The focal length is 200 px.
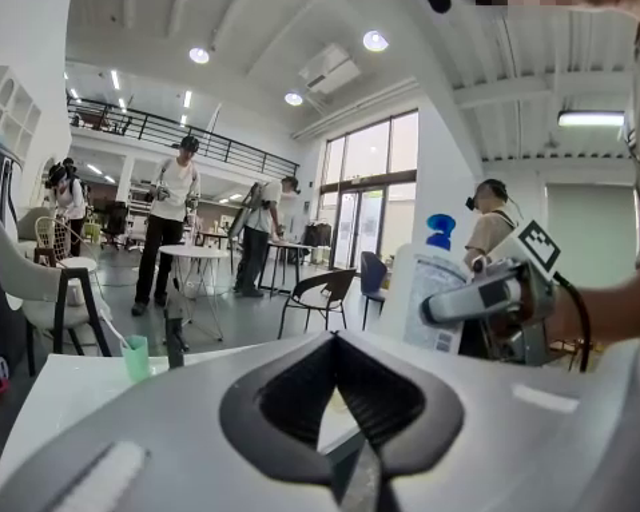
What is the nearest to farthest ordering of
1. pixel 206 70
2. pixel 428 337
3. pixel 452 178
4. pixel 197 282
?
pixel 428 337 < pixel 197 282 < pixel 452 178 < pixel 206 70

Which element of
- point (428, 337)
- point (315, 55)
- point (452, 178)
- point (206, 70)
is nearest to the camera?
point (428, 337)

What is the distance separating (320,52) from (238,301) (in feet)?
18.056

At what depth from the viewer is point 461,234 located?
3018 mm

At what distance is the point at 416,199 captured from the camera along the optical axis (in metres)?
3.682

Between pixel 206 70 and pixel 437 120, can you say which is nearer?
pixel 437 120

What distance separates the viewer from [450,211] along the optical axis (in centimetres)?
317.0

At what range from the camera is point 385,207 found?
182.30 inches

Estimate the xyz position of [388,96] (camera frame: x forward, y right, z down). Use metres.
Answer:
(3.801, 1.611, -3.776)

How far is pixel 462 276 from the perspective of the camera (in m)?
0.183

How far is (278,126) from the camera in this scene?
6120 millimetres

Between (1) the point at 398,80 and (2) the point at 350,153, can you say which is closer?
(1) the point at 398,80

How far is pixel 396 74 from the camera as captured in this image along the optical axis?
11.279 ft

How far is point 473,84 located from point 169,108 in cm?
801.3

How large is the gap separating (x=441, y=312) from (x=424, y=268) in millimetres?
47

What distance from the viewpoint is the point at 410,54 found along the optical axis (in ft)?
3.319

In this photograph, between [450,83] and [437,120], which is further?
[437,120]

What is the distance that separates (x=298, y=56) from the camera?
3.727 meters

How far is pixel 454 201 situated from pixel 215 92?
7051mm

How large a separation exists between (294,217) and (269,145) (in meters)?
2.602

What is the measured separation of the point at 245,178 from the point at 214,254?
4.973 m

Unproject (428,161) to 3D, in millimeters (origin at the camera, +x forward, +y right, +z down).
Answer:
(3472, 2182, -1888)

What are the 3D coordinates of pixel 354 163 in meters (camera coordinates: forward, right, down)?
(5.378, 0.995, -2.654)
